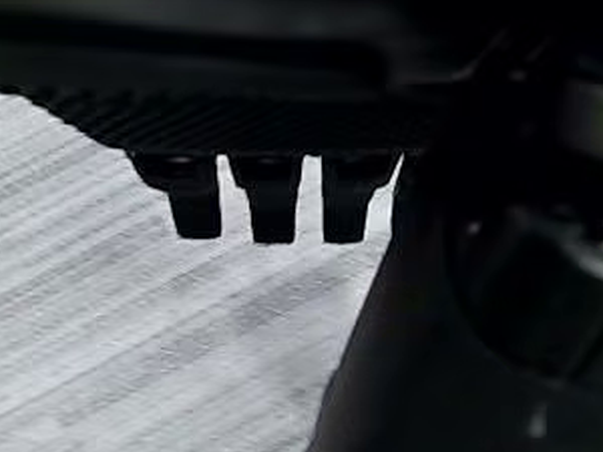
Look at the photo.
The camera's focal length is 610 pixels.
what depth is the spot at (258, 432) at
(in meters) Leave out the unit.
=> 0.591
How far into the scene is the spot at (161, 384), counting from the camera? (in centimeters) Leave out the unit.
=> 61.1
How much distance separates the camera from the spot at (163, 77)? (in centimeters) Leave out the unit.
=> 6.5
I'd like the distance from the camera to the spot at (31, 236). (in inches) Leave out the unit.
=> 26.3
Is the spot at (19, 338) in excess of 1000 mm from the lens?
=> Nope.
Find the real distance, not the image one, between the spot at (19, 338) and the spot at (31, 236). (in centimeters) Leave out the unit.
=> 11.1
